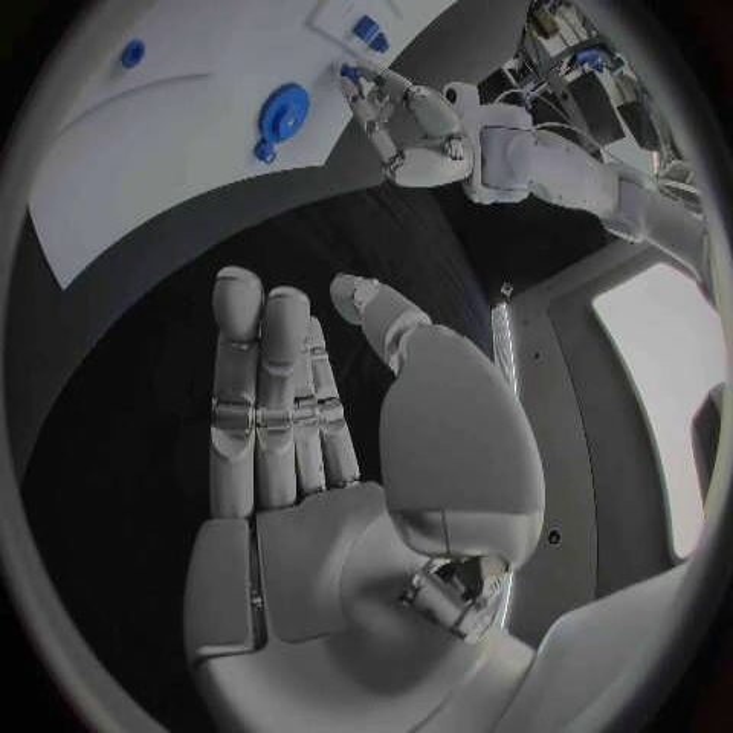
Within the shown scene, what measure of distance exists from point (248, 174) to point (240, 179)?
1.1 cm

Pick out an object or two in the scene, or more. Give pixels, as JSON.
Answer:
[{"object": "dark table", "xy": [170, 350]}]

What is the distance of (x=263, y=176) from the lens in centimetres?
21.7

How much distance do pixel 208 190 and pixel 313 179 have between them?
0.232 meters

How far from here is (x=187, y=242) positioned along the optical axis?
18.1cm

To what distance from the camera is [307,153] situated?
0.800ft

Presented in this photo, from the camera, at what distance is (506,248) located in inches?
89.62

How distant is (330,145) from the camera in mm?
266

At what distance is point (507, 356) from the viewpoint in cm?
235.3

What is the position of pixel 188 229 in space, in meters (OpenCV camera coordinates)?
(-0.202, -0.128, 0.170)

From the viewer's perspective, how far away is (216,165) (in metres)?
0.138

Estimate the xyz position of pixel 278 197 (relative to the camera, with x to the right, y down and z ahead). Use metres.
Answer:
(-0.139, -0.229, 0.288)

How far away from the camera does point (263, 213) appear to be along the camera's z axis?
286 mm

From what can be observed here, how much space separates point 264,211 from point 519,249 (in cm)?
324.9
